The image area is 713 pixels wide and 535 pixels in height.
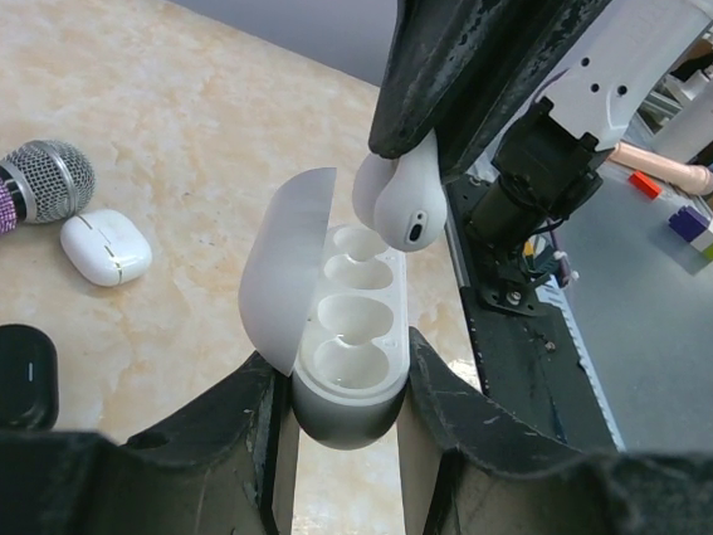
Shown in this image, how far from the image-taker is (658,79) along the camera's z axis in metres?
0.40

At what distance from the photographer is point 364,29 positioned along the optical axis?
2.330 ft

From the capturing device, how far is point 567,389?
1.509 feet

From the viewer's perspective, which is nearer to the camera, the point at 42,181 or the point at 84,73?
the point at 42,181

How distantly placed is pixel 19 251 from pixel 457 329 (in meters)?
0.32

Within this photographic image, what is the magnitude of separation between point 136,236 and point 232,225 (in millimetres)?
89

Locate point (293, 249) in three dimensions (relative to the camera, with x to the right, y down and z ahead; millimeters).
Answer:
(-13, -4, 110)

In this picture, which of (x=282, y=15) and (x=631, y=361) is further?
(x=282, y=15)

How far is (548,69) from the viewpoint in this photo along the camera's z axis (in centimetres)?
8.6

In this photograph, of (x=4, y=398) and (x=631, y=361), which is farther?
(x=631, y=361)

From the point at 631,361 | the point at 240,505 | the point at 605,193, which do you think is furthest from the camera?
the point at 605,193

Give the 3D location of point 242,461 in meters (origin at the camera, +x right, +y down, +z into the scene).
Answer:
(-0.016, 0.028, 0.077)

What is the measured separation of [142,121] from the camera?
0.46 metres

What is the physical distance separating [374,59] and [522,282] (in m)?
0.39

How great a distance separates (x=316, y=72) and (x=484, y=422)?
0.63 m

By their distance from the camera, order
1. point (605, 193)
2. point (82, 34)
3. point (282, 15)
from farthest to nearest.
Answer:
point (605, 193), point (282, 15), point (82, 34)

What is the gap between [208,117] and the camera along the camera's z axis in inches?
19.67

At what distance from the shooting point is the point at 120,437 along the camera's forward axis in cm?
28.0

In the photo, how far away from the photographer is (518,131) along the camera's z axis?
0.46 meters

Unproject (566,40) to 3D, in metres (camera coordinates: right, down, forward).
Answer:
(0.032, -0.034, 0.083)

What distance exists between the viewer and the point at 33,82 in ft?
1.41

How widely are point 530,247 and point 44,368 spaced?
0.46 metres

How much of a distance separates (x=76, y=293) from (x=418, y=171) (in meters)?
0.29
